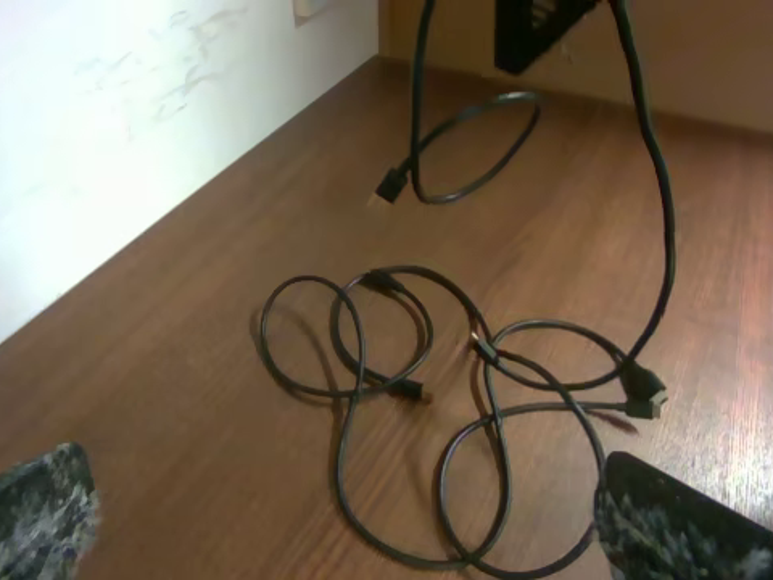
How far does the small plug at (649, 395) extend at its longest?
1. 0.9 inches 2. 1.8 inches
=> 2.
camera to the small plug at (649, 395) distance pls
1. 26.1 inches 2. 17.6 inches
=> 2.
